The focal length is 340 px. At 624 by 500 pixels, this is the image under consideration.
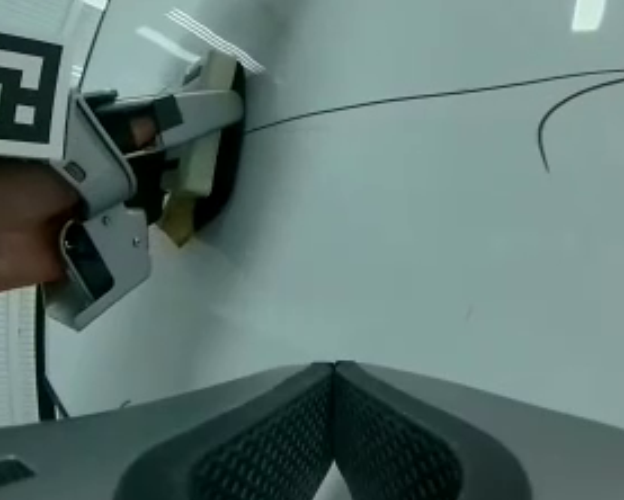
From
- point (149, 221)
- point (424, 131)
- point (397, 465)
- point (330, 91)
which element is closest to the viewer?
point (397, 465)

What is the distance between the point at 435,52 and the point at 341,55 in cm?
6.4

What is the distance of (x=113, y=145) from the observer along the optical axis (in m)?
0.16

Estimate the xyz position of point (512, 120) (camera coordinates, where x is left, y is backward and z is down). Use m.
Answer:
(-0.092, -0.132, -0.057)

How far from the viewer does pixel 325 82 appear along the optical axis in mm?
198

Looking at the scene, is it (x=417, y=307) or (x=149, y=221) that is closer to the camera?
(x=417, y=307)

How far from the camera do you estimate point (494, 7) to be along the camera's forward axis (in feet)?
0.43

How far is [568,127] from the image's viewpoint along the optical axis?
117 mm

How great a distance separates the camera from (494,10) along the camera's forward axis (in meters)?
0.13

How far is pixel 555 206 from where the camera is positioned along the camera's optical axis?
0.405 feet

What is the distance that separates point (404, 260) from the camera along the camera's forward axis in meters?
0.17

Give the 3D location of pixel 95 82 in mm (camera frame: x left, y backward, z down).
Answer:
(381, -494, -272)

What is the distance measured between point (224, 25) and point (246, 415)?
0.32m

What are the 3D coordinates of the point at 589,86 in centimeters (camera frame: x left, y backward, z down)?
(-12.2, -10.9, -6.8)

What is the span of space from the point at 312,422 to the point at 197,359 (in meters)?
0.20

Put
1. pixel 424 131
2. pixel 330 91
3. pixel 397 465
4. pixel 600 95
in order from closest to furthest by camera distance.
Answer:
pixel 397 465 → pixel 600 95 → pixel 424 131 → pixel 330 91

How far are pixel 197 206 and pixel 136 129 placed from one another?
82 mm

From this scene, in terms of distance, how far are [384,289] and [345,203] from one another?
0.05 meters

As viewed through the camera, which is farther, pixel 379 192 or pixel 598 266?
pixel 379 192

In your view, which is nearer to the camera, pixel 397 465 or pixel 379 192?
pixel 397 465

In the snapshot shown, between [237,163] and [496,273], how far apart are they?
19.0 centimetres

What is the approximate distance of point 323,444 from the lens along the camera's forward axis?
0.10 m

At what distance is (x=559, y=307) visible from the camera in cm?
12.4
